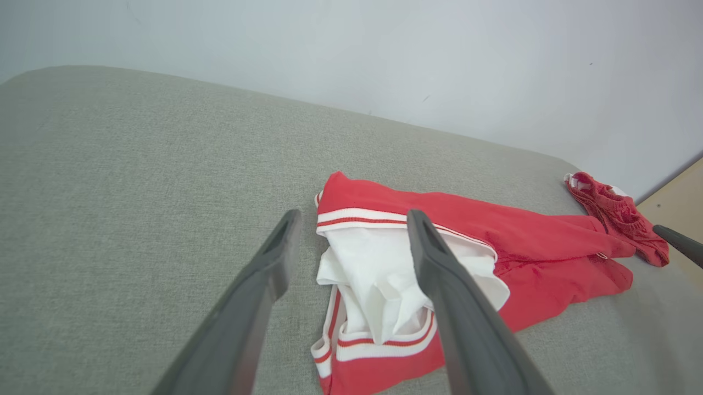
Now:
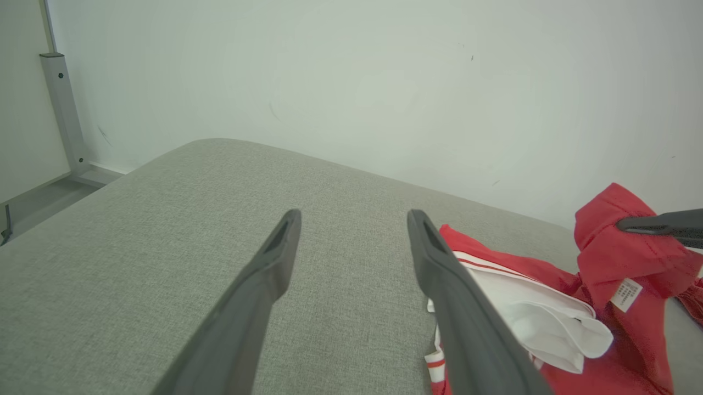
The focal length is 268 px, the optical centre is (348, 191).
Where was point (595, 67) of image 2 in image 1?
out of view
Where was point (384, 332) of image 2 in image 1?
[316, 316]
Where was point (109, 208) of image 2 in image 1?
out of view
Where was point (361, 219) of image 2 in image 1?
[276, 170]
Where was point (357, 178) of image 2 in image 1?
[268, 110]
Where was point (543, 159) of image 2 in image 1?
[472, 71]
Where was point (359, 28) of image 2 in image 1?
out of view
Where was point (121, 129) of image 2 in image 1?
out of view
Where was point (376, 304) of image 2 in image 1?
[303, 282]
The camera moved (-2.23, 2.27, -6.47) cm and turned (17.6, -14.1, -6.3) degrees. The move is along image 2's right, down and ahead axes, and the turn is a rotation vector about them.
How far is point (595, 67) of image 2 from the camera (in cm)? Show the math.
Same point in image 1: out of view, so can't triangulate
Depth ≈ 51.3 cm
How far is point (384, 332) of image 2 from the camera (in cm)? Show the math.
Same point in image 1: (316, 316)
Lens distortion: small
Without the rotation = (316, 316) rotated by (-17.6, 14.1, 6.3) degrees = (361, 434)
Parallax in y = 434 - 332 = 102 px
Pixels from centre = 434 - 191 = 243 px
Depth = (focal length · move down - pixels from centre · move ahead) / parallax = (268 · 2.27 - 243 · (-6.47)) / 102 = (608.36 - (-1572.21)) / 102 = 2180.57 / 102 = 21.4 cm
